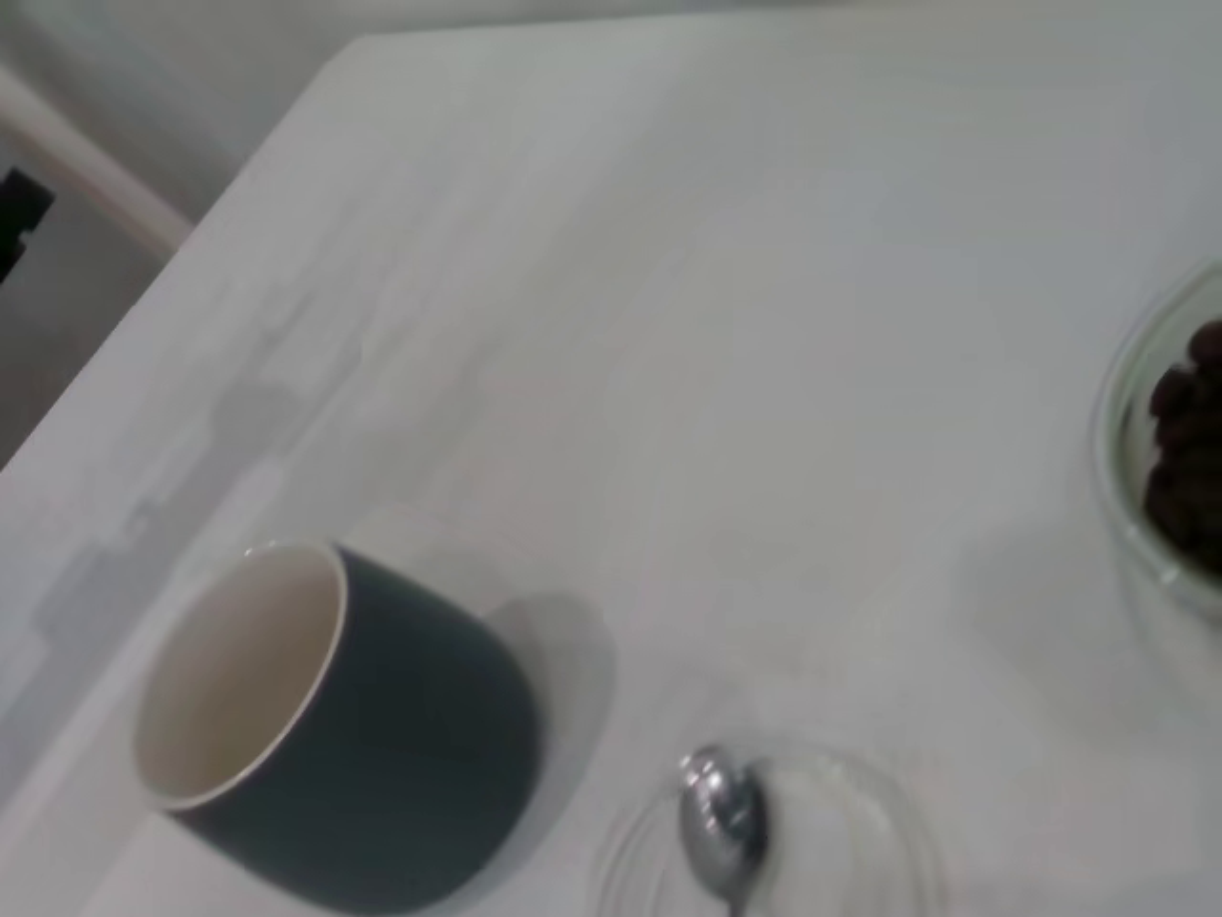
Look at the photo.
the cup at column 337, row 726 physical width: 110 millimeters.
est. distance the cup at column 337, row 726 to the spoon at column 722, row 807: 98 millimeters.
